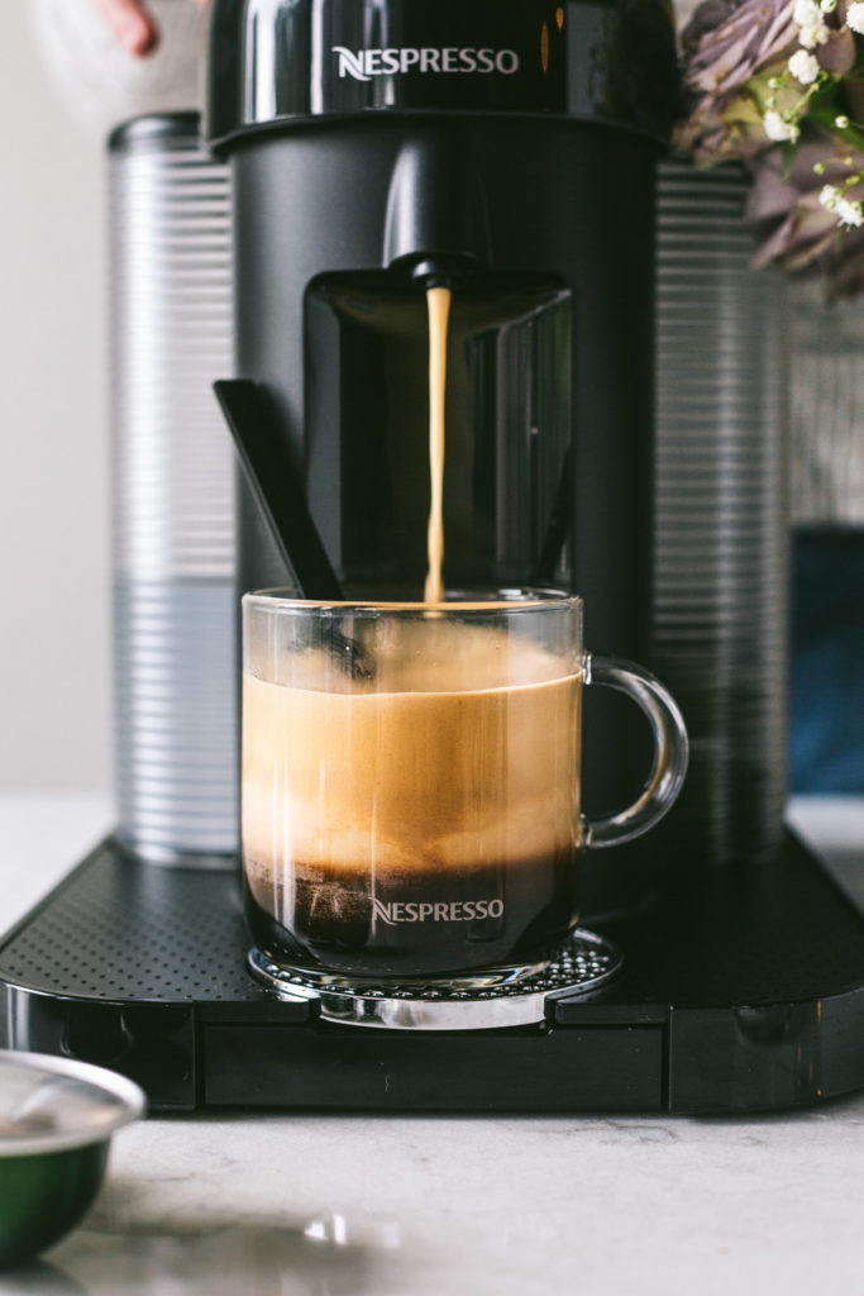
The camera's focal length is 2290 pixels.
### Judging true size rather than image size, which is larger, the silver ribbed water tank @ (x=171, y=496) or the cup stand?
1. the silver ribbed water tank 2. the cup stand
1

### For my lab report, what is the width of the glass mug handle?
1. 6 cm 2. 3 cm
2

